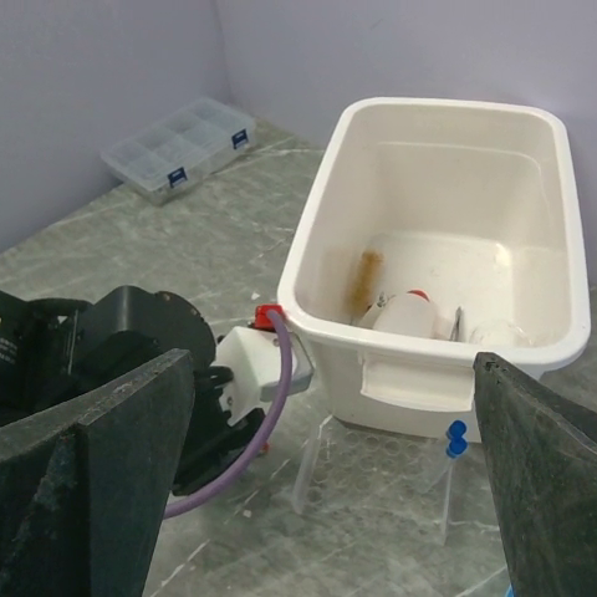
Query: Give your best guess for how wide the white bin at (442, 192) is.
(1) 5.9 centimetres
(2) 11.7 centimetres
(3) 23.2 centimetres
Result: 3
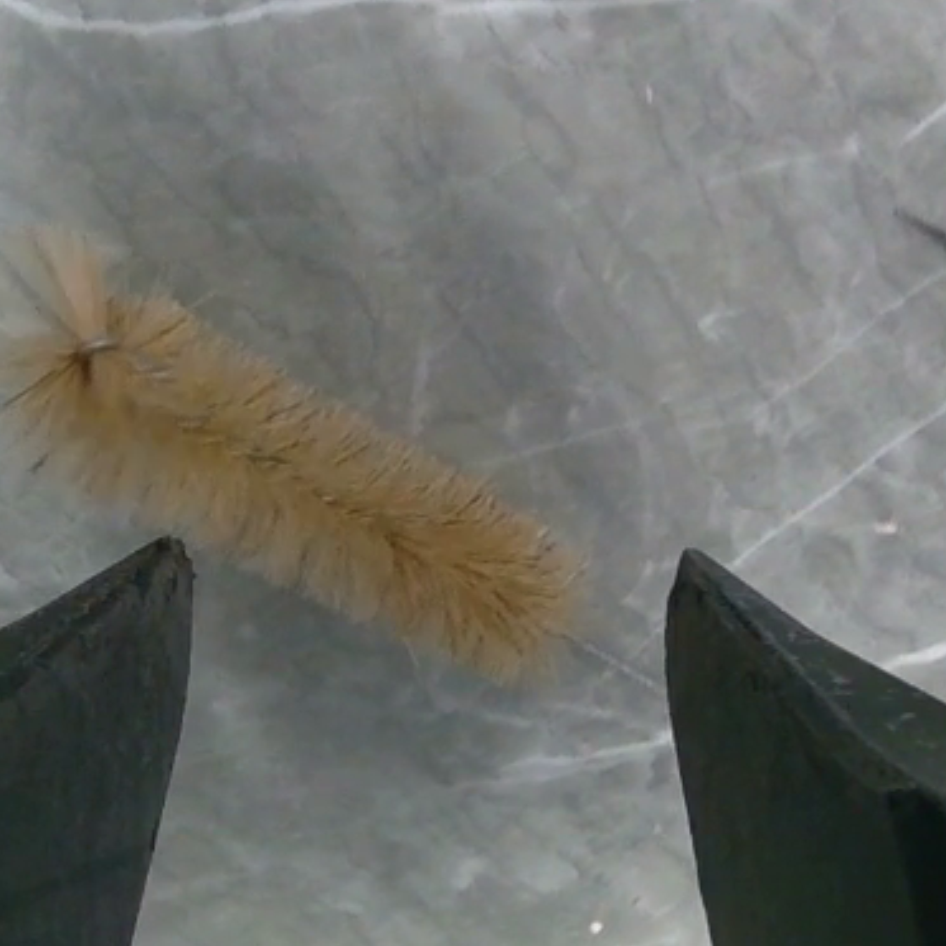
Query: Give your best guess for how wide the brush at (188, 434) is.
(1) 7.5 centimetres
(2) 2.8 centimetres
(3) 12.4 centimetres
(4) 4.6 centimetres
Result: 2
